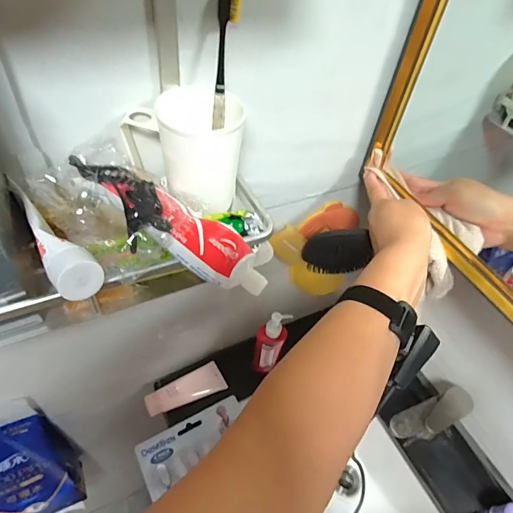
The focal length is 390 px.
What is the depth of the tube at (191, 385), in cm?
73.7
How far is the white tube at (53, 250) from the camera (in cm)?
29.8
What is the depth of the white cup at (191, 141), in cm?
39.3
